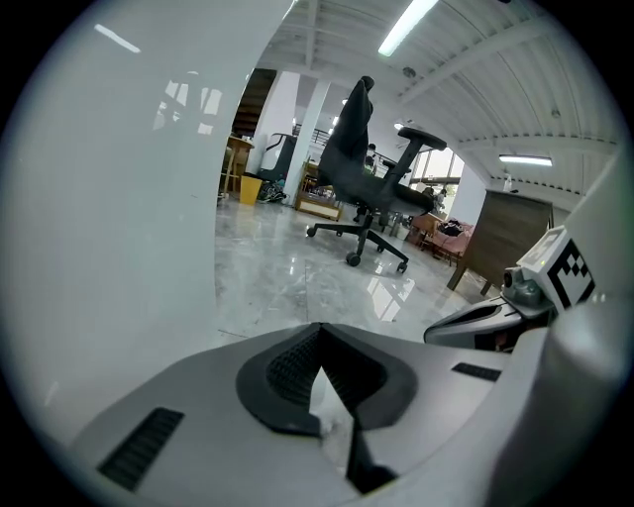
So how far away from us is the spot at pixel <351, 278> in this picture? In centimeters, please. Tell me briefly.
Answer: 58.1 centimeters or so.
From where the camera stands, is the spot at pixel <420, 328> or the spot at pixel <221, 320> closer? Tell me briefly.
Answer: The spot at pixel <221, 320>, I think.
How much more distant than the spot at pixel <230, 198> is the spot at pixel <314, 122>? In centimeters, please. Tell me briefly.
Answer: Roughly 48.2 centimeters farther from the camera.
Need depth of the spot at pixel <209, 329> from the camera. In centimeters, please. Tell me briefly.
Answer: The depth is 19.4 centimeters.
